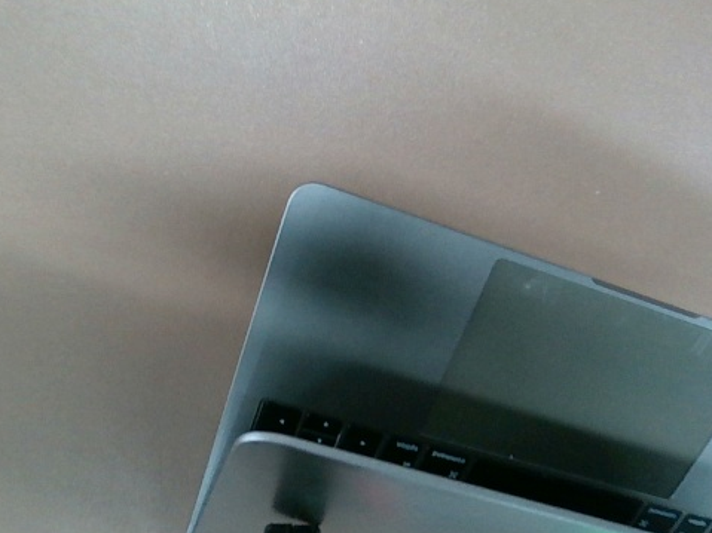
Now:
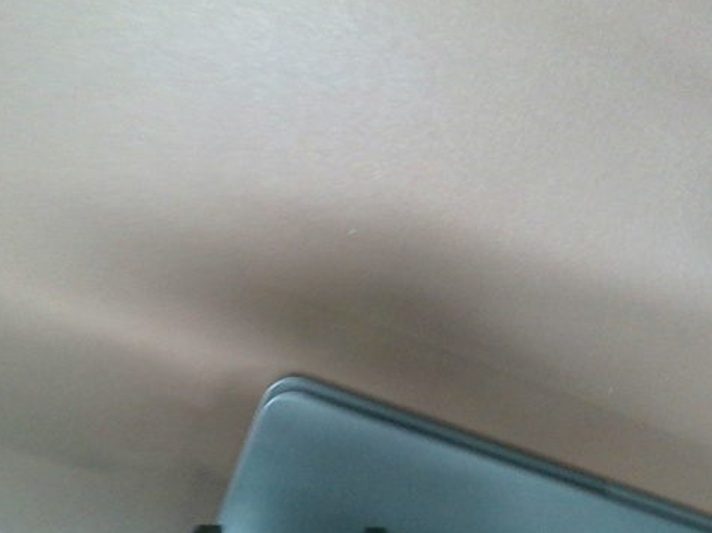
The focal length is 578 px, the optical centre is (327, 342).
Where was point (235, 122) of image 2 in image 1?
out of view
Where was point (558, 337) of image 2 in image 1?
[549, 139]
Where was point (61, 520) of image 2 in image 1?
[110, 335]
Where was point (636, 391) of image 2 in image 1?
[621, 190]
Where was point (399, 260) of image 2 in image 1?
[405, 67]
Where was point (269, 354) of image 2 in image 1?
[291, 164]
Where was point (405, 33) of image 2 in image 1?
out of view
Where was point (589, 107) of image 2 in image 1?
out of view
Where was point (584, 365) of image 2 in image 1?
[574, 166]
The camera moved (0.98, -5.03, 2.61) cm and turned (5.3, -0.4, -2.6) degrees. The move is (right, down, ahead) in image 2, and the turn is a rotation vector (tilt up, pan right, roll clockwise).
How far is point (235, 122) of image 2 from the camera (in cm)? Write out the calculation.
Same point in image 1: out of view, so can't triangulate
Depth by eye ≈ 17.0 cm
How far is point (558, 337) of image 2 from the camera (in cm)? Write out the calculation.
Same point in image 1: (549, 139)
Lens distortion: small
With the camera's turn undone = (549, 139) rotated by (-5.3, 0.4, 2.6) degrees = (555, 207)
Disparity in y = 207 - 337 = -130 px
Pixels from centre = 207 - 342 = -135 px
Depth = (focal length × move down - pixels from centre × move ahead) / disparity = (578 × (-5.03) - (-135) × 2.61) / (-130) = (-2907.34 - (-352.35)) / (-130) = -2554.99 / (-130) = 19.7 cm
